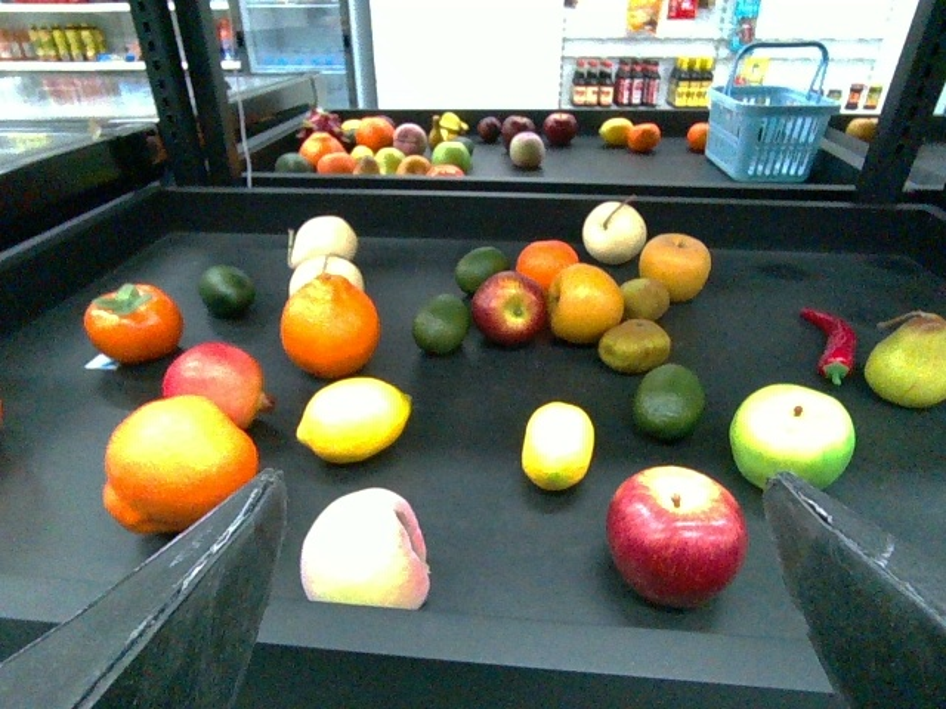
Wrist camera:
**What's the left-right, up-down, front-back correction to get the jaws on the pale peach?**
Left: 0.069 meters / down: 0.192 meters / forward: 0.160 meters

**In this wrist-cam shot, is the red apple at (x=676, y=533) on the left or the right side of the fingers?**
Right

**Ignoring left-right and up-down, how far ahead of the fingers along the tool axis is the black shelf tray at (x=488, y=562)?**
0.208 meters

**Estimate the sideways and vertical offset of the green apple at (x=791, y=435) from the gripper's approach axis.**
Right: 0.225 meters / down: 0.192 meters

